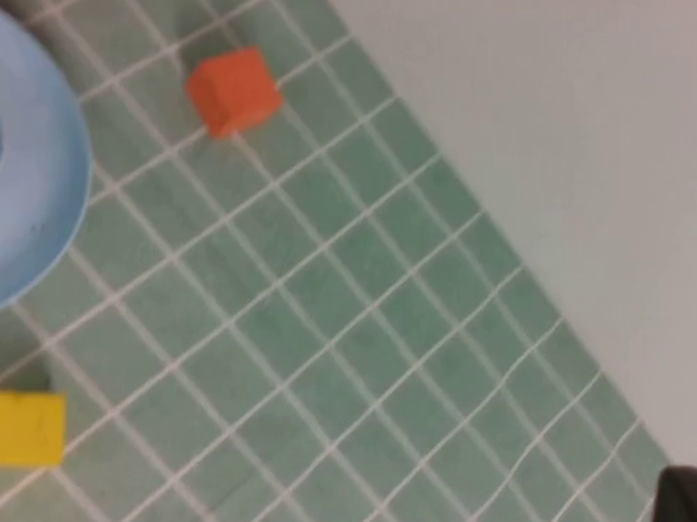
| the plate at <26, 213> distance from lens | 0.453 m |
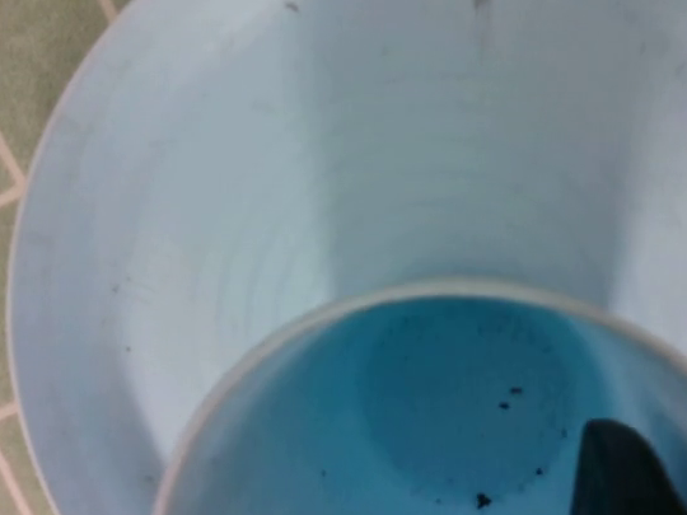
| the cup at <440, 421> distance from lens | 0.175 m |
